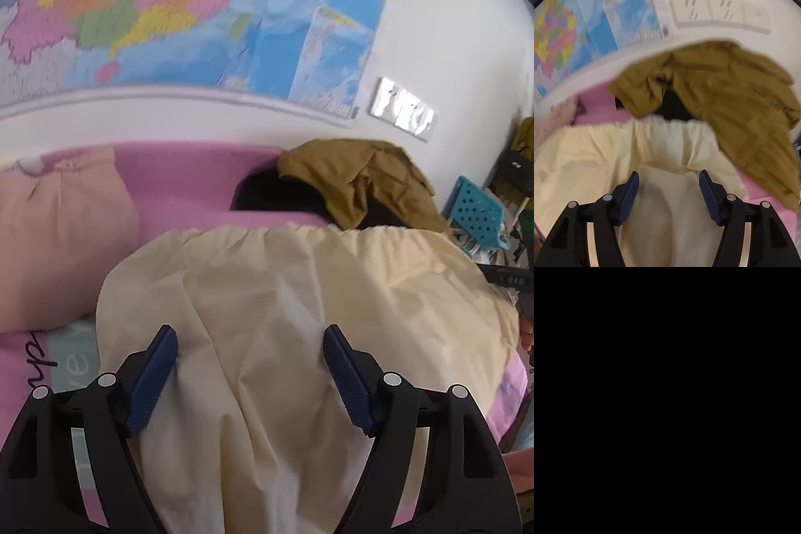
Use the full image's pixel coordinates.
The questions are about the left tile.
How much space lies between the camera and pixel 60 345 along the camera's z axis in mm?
151

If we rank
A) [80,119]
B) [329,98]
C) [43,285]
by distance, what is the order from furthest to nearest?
[329,98], [80,119], [43,285]

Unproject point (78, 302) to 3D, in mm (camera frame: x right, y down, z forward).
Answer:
(-161, 32, 171)

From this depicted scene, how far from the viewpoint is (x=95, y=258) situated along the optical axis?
0.186 metres

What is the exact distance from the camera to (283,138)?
0.399 meters

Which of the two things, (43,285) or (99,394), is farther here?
(43,285)

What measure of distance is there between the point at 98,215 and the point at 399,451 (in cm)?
27.5

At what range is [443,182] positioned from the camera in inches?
25.94

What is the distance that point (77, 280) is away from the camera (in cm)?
17.1

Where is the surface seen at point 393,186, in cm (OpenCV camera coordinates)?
(24.3, -15.1, 42.2)

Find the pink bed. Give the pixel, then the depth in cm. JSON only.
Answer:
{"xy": [184, 185], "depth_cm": 37.3}

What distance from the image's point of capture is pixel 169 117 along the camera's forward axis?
1.009ft

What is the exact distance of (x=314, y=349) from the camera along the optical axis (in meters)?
0.107

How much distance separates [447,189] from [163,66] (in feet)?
2.948

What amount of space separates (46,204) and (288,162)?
1.024 ft

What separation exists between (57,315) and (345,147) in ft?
1.502

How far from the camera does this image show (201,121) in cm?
32.9

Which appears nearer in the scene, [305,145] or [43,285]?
[43,285]
